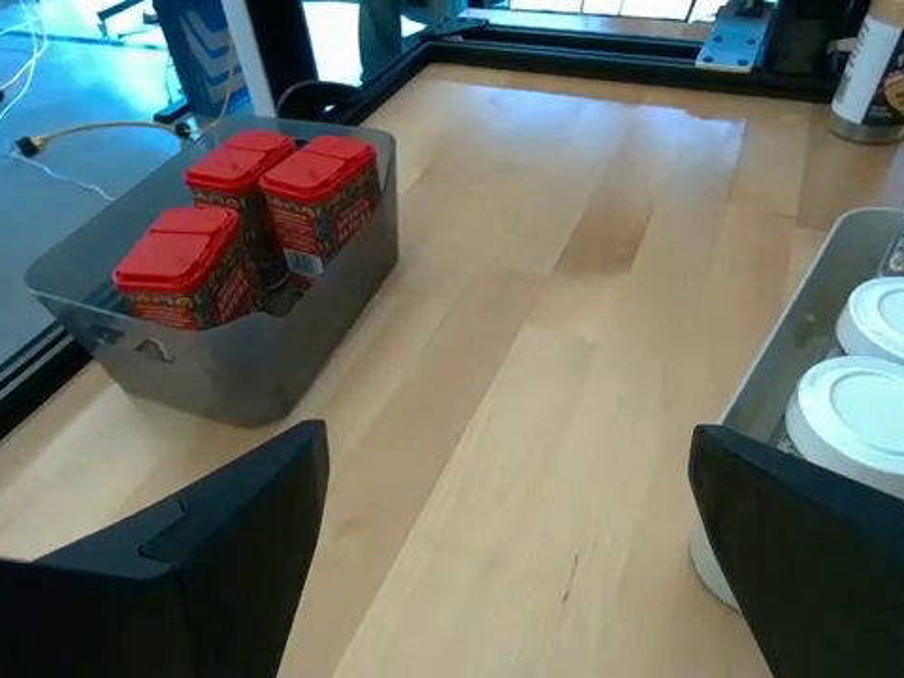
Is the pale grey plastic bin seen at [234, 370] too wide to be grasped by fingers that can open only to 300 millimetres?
No.

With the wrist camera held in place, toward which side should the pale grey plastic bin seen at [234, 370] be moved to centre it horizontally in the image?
Right.

